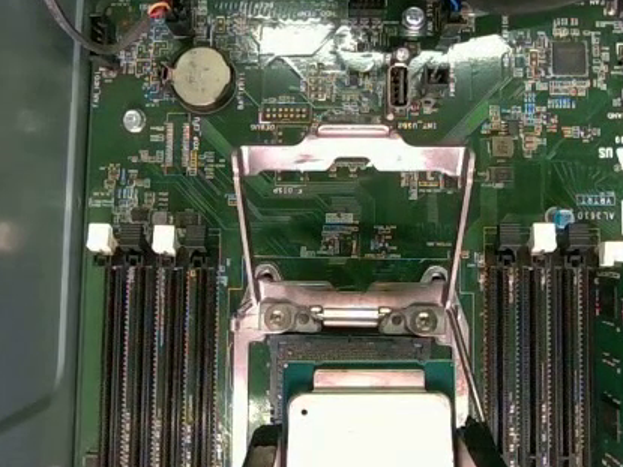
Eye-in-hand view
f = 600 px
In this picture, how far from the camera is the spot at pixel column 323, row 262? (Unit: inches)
roughly 7.7 in
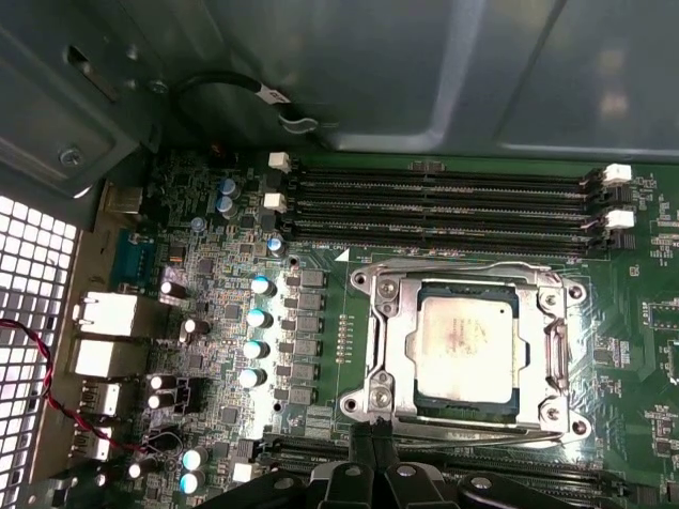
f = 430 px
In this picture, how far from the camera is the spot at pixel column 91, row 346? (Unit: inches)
roughly 6.7 in
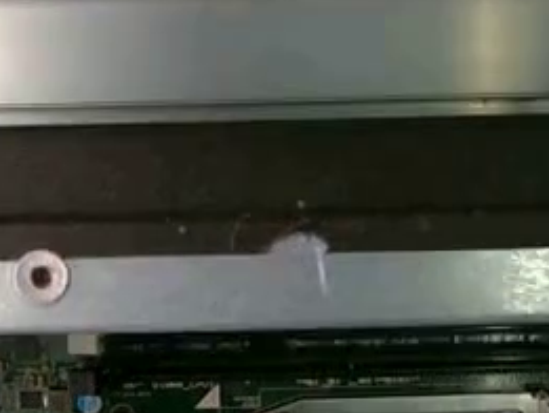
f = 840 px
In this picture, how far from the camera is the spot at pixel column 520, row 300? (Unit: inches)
roughly 3.1 in
